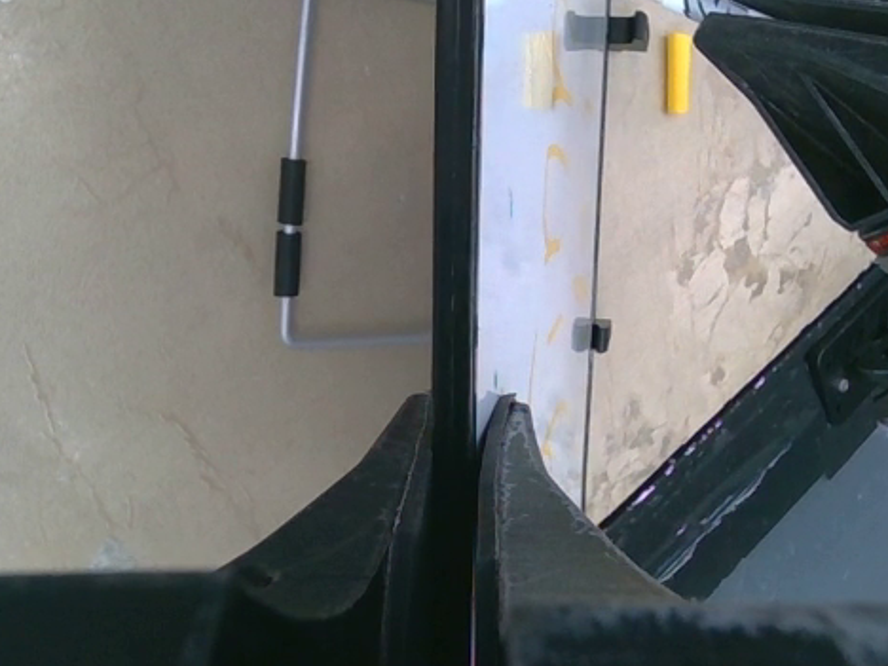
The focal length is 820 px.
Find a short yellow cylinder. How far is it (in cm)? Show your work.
Position in the image: (676, 78)
Opposite edges: (677, 113), (679, 33)
Size in the image = √((679 − 677)² + (113 − 33)²) = 80 px
Actual size ≈ 4.1 cm
Depth = focal length × actual size ÷ size in the image = 820 × 4.1 ÷ 80 = 42.0 cm
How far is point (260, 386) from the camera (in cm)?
34.5
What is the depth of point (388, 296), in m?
0.371
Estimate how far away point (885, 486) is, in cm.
65.9
